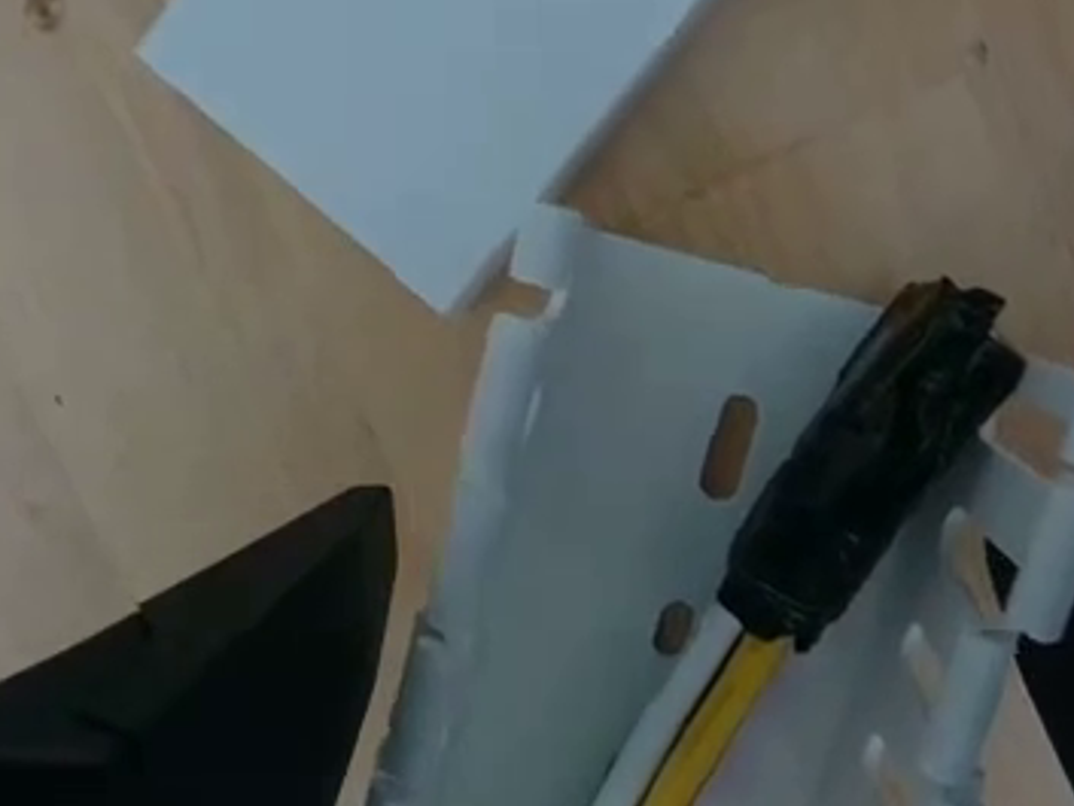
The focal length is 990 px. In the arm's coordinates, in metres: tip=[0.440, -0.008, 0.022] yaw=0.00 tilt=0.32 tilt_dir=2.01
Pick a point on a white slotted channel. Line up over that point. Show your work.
White slotted channel: at (591, 412)
Going straight down, the gripper lands at: (693, 512)
Error right in the picture ~ -0.011 m
Error up in the picture ~ 0.013 m
Picture right, in the arm's axes = (cos(yaw), sin(yaw)) = (cos(0.00), sin(0.00)) = (1.000, 0.000)
Picture up, in the arm's axes = (-sin(yaw), cos(yaw)) = (0.000, 1.000)
Move = error right * picture right + error up * picture up = -0.011 * (1.000, 0.000) + 0.013 * (0.000, 1.000) = (-0.011, 0.013) m
Goal = tip + move = (0.440, -0.008) + (-0.011, 0.013) = (0.429, 0.005) m
Length of the move = sqrt((-0.011)**2 + 0.013**2) = 0.017 m
Lined up to begin with (within 0.02 m)? 0.017 < 0.02, so yes
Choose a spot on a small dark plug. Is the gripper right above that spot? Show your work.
Small dark plug: at (871, 460)
Going straight down, the gripper lands at: (693, 512)
Error right in the picture ~ 0.019 m
Error up in the picture ~ 0.009 m
Picture right, in the arm's axes = (cos(yaw), sin(yaw)) = (cos(0.00), sin(0.00)) = (1.000, 0.000)
Picture up, in the arm's axes = (-sin(yaw), cos(yaw)) = (0.000, 1.000)
Move = error right * picture right + error up * picture up = 0.019 * (1.000, 0.000) + 0.009 * (0.000, 1.000) = (0.019, 0.009) m
Goal = tip + move = (0.440, -0.008) + (0.019, 0.009) = (0.459, 0.001) m
Length of the move = sqrt(0.019**2 + 0.009**2) = 0.021 m
Lined up (within 0.02 m)? 0.021 >= 0.02, so no
